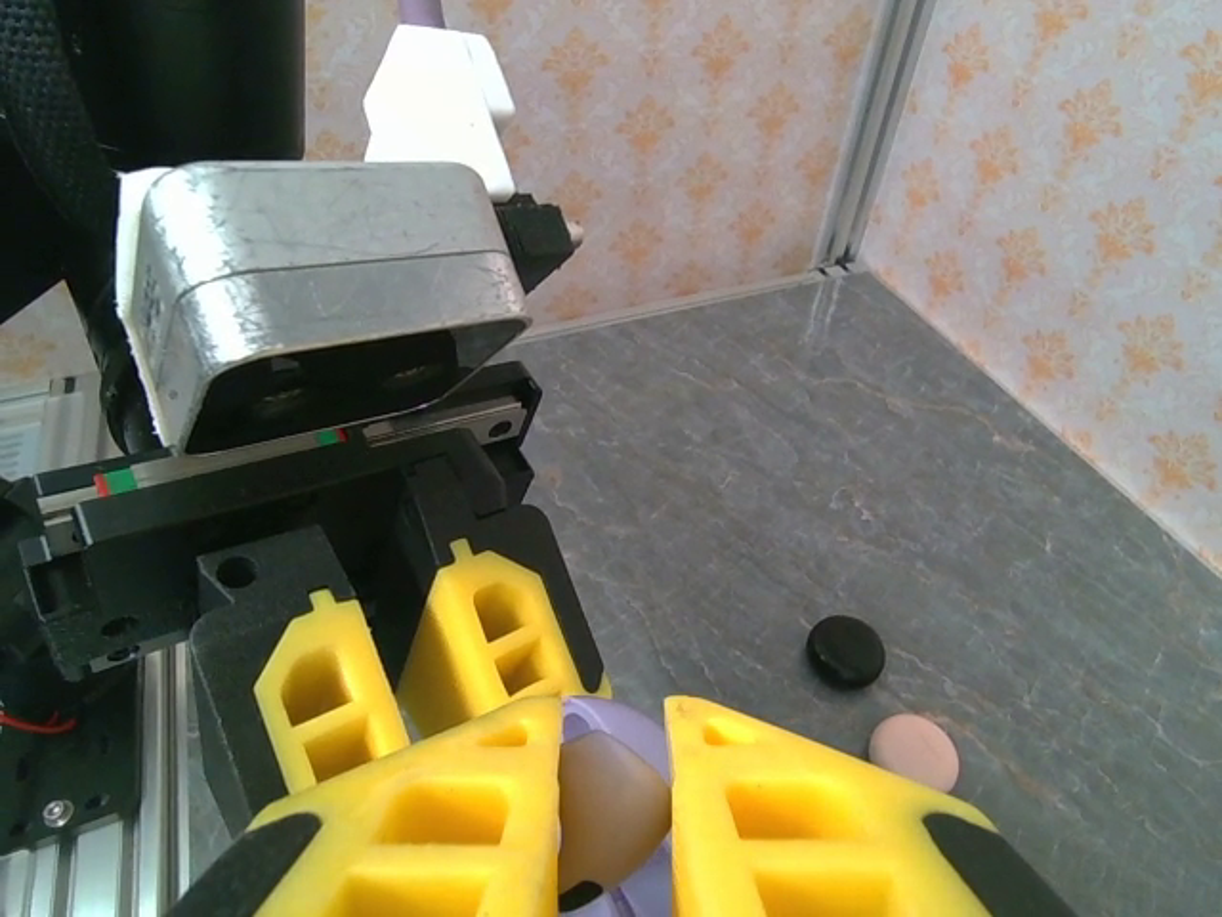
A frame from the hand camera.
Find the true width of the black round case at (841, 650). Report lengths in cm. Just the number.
4.9

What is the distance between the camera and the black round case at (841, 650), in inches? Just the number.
18.6

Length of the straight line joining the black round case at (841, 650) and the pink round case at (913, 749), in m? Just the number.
0.070

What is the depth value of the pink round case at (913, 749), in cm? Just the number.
42.9

